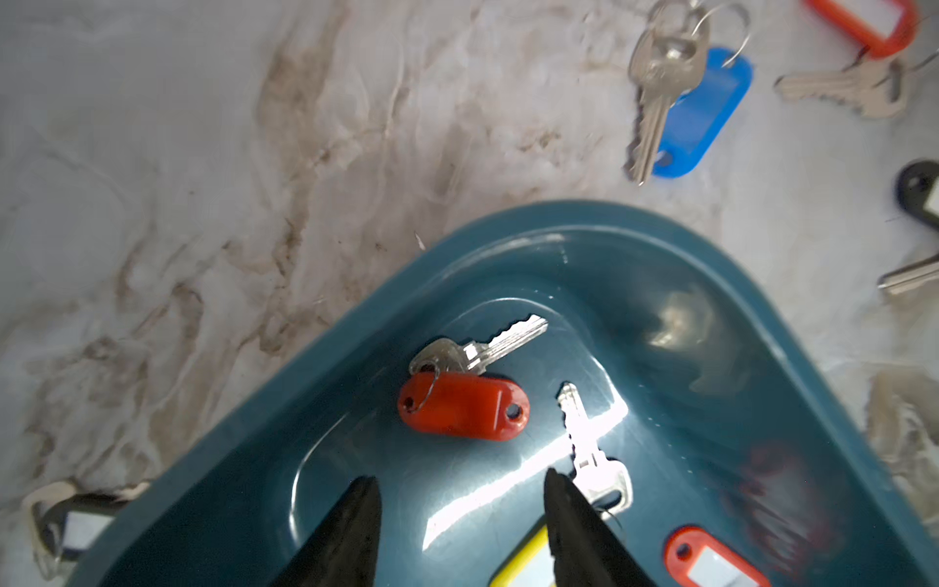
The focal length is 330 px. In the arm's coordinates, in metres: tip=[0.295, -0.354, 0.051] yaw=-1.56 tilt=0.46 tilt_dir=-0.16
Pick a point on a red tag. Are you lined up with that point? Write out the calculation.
Red tag: pixel (474, 406)
Spot straight below the gripper: (458, 450)
Offset right in the image ≈ 0.005 m
Offset up in the image ≈ 0.017 m
Image right, in the arm's axes = (cos(yaw), sin(yaw)) = (cos(-1.56), sin(-1.56)) = (0.011, -1.000)
Image up, in the arm's axes = (-sin(yaw), cos(yaw)) = (1.000, 0.011)
Move = offset right · image right + offset up · image up = 0.005 · (0.011, -1.000) + 0.017 · (1.000, 0.011) = (0.017, -0.005) m
New position = tip + move = (0.295, -0.354) + (0.017, -0.005) = (0.312, -0.359) m
Length of the move = √(0.017² + (-0.005)²) = 0.018 m
Lined up (within 0.02 m)? 0.018 < 0.02, so yes
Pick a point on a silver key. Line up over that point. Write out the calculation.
Silver key: pixel (445, 355)
Spot straight below the gripper: (458, 450)
Offset right in the image ≈ -0.005 m
Offset up in the image ≈ 0.033 m
Image right, in the arm's axes = (cos(yaw), sin(yaw)) = (cos(-1.56), sin(-1.56)) = (0.011, -1.000)
Image up, in the arm's axes = (-sin(yaw), cos(yaw)) = (1.000, 0.011)
Move = offset right · image right + offset up · image up = -0.005 · (0.011, -1.000) + 0.033 · (1.000, 0.011) = (0.033, 0.005) m
New position = tip + move = (0.295, -0.354) + (0.033, 0.005) = (0.328, -0.349) m
Length of the move = √(0.033² + 0.005²) = 0.033 m
Already lined up (within 0.02 m)? 0.033 ≥ 0.02, so no
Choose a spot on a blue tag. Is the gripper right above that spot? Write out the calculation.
Blue tag: pixel (702, 111)
Spot straight below the gripper: (458, 450)
Offset right in the image ≈ 0.087 m
Offset up in the image ≈ 0.114 m
Image right, in the arm's axes = (cos(yaw), sin(yaw)) = (cos(-1.56), sin(-1.56)) = (0.011, -1.000)
Image up, in the arm's axes = (-sin(yaw), cos(yaw)) = (1.000, 0.011)
Move = offset right · image right + offset up · image up = 0.087 · (0.011, -1.000) + 0.114 · (1.000, 0.011) = (0.115, -0.086) m
New position = tip + move = (0.295, -0.354) + (0.115, -0.086) = (0.410, -0.440) m
Length of the move = √(0.115² + (-0.086)²) = 0.144 m
Lined up (within 0.02 m)? 0.144 ≥ 0.02, so no
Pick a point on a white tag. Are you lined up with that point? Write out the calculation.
White tag: pixel (709, 565)
Spot straight below the gripper: (458, 450)
Offset right in the image ≈ 0.097 m
Offset up in the image ≈ -0.045 m
Image right, in the arm's axes = (cos(yaw), sin(yaw)) = (cos(-1.56), sin(-1.56)) = (0.011, -1.000)
Image up, in the arm's axes = (-sin(yaw), cos(yaw)) = (1.000, 0.011)
Move = offset right · image right + offset up · image up = 0.097 · (0.011, -1.000) + (-0.045) · (1.000, 0.011) = (-0.044, -0.097) m
New position = tip + move = (0.295, -0.354) + (-0.044, -0.097) = (0.251, -0.451) m
Length of the move = √((-0.044)² + (-0.097)²) = 0.107 m
Lined up (within 0.02 m)? 0.107 ≥ 0.02, so no
